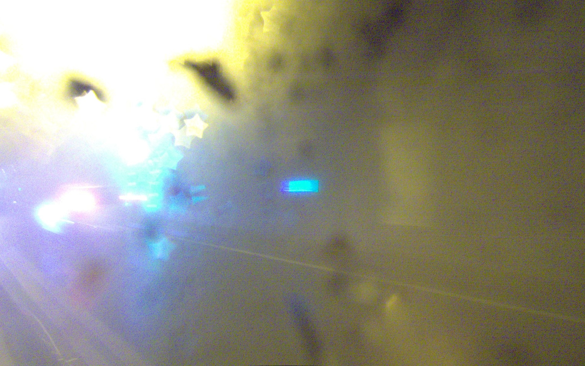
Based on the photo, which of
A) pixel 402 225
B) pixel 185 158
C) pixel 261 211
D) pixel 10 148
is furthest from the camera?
pixel 10 148

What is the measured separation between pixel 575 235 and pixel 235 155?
8.09 metres

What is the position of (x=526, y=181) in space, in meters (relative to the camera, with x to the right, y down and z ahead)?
(3.85, 0.00, 4.91)

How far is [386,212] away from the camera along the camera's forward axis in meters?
6.38

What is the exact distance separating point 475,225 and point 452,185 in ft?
2.58

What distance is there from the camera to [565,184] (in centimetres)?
461

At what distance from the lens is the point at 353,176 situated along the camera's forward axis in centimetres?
696

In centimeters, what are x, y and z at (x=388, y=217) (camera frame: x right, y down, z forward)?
(210, 72, 635)

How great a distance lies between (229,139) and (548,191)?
803 cm

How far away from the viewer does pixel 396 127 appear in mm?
6291

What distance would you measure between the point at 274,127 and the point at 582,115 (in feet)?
20.5

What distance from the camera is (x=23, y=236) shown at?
391 inches

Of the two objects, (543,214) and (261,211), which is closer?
(543,214)

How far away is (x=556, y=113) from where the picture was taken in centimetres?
467

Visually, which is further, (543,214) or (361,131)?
(361,131)

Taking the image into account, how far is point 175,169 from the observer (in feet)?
40.8

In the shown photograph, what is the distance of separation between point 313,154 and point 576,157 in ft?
15.9

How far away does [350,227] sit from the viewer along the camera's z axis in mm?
6888

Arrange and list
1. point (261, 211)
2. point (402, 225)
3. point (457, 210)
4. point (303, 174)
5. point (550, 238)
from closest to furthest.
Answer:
point (550, 238) → point (457, 210) → point (402, 225) → point (303, 174) → point (261, 211)

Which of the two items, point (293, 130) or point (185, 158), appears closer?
point (293, 130)

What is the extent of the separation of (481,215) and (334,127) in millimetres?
3561

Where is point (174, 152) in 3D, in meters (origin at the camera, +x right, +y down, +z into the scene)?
(-4.54, -1.17, 12.17)

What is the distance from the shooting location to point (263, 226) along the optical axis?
28.3ft
